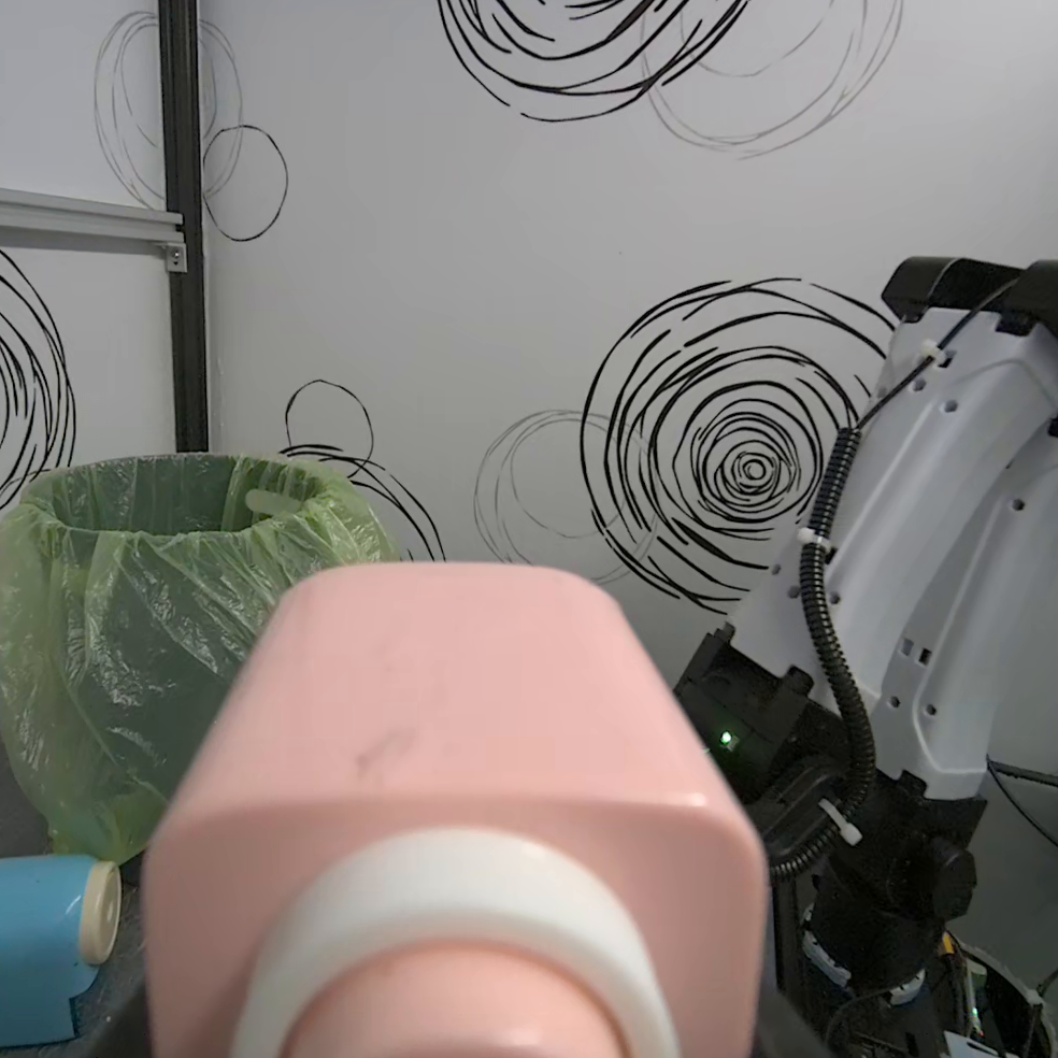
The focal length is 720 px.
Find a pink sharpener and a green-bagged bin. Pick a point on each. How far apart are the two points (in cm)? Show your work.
Pink sharpener: at (455, 868), depth ≈ 6.2 cm
Green-bagged bin: at (146, 555), depth ≈ 39.1 cm
Difference across the image ≈ 16.3 cm
Depth difference = 39.1 - 6.2 = 32.9 cm
Total distance = √(difference across the image² + depth difference²) = √(16.3² + 32.9²) = 36.7 cm
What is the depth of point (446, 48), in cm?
72.1
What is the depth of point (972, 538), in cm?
35.7
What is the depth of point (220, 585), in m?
0.394
